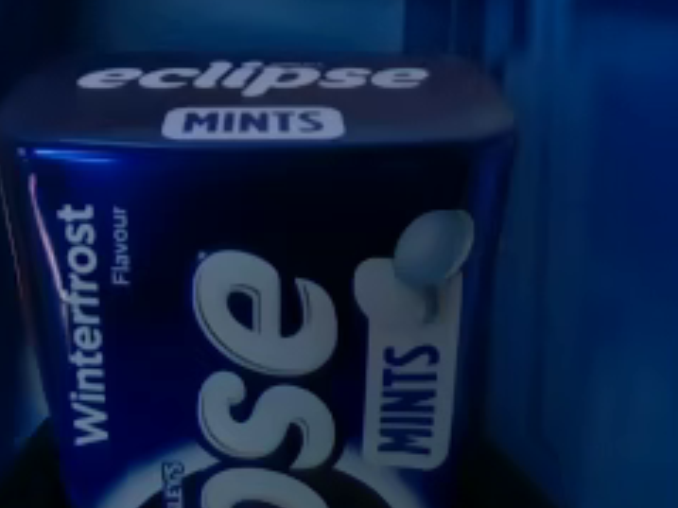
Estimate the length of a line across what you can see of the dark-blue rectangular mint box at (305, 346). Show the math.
Physical span ~ 3.4 cm
Edges: (38, 346), (480, 346)
Span in the image = 480 - 38 = 442 px
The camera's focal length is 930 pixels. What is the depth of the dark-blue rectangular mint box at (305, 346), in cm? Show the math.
Distance = focal length * physical span / span in the image = 930 * 3.4 / 442 = 7.2 cm
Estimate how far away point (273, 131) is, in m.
0.067
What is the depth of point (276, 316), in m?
0.068
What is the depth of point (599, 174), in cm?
22.3
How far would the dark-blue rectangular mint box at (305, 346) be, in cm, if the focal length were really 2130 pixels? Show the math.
Distance = focal length * physical span / span in the image = 2130 * 3.4 / 442 = 16.4 cm
